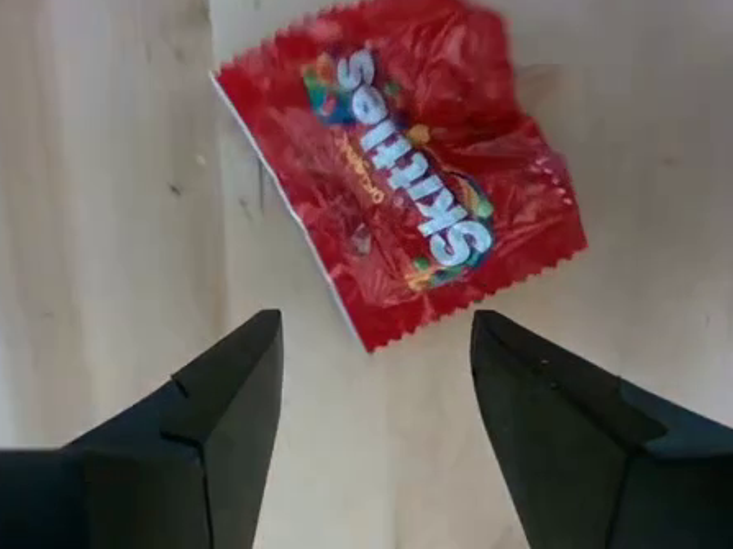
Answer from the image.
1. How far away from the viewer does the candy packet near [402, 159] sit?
0.129 m
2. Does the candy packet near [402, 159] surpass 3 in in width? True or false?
false
